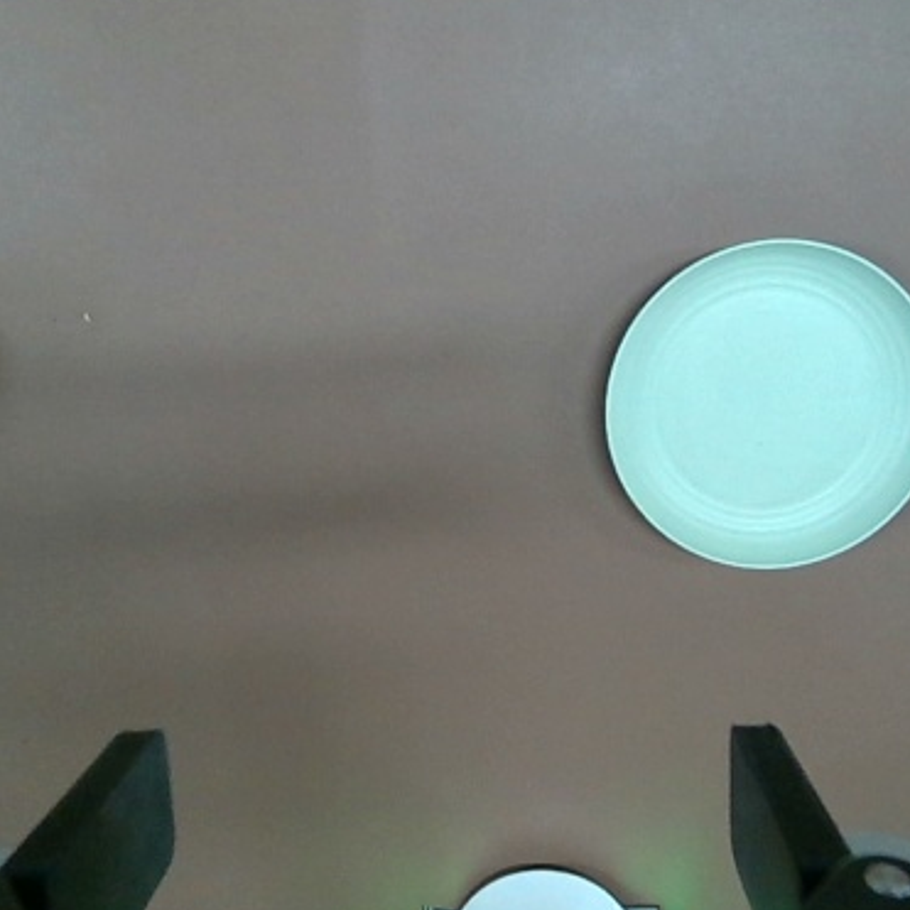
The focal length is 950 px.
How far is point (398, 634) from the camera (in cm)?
69.9
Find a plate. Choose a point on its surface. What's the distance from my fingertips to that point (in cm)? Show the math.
Where the fingertips would meet: pixel (451, 744), depth: about 16.4 cm
Plate: pixel (778, 376), depth: about 64.4 cm
Forward = object depth - fingertip depth = 64.4 - 16.4 = 48.0 cm
Right of the fingertips: about 19.0 cm
Down from the fingertips: about -7.5 cm
Distance = sqrt(forward^2 + right^2 + down^2) = sqrt(48.0^2 + 19.0^2 + (-7.5)^2) = 52.2 cm
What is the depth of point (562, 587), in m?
0.687
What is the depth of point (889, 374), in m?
0.638
